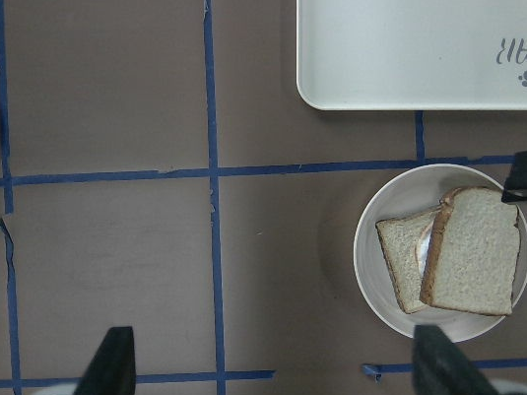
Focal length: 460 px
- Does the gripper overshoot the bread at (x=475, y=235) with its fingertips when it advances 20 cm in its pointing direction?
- No
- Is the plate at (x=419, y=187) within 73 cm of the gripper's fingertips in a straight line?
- Yes
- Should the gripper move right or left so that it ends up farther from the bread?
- Left
